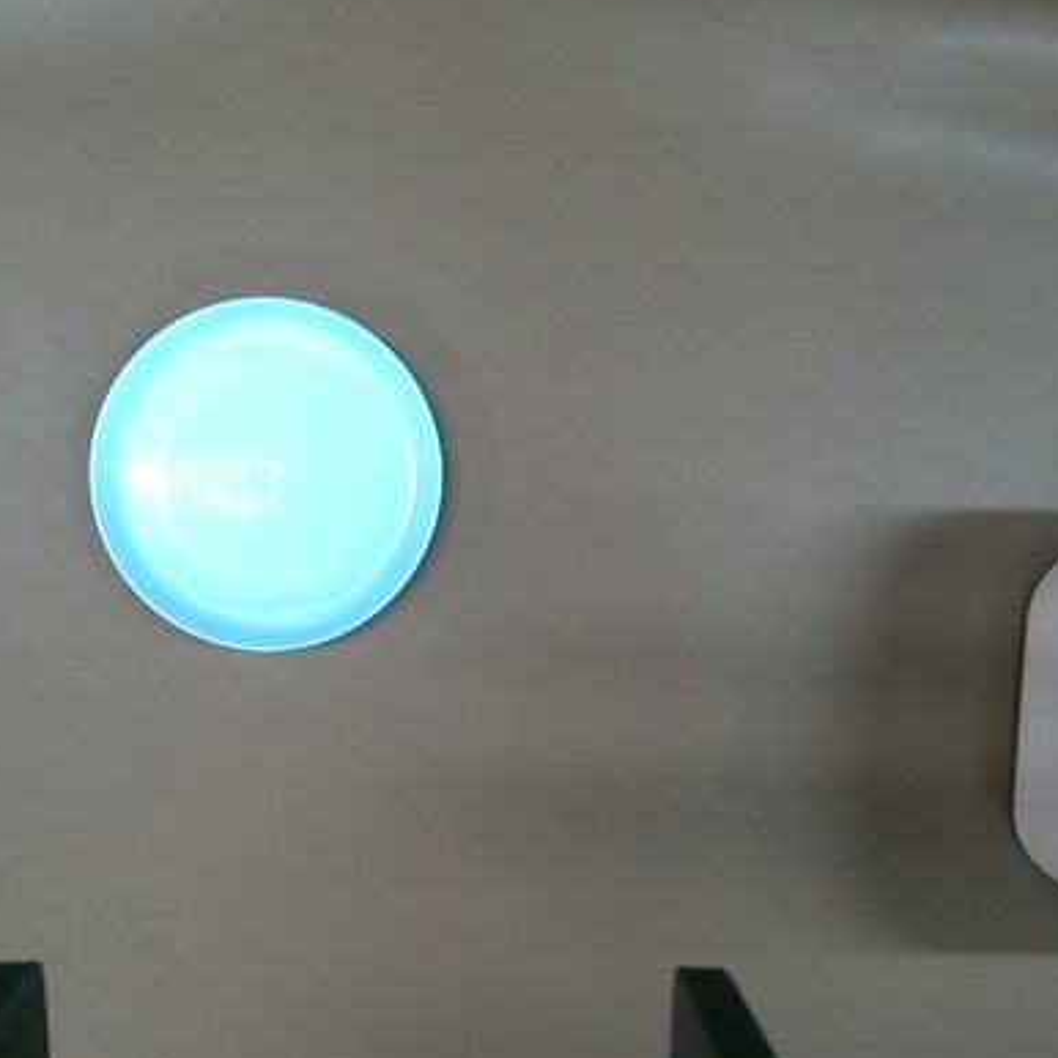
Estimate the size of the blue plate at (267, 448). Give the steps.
Physical size ≈ 18.6 cm
Edges: (91, 475), (442, 475)
Size in pixels = 442 − 91 = 351 px
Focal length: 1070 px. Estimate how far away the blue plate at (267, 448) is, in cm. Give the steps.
Depth = focal length × physical size / size in pixels = 1070 × 18.6 / 351 = 56.7 cm
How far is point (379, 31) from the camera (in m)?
0.564
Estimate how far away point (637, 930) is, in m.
0.609
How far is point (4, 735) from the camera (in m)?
0.581
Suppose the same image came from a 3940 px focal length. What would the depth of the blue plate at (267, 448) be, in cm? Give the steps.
Depth = focal length × physical size / size in pixels = 3940 × 18.6 / 351 = 208.8 cm
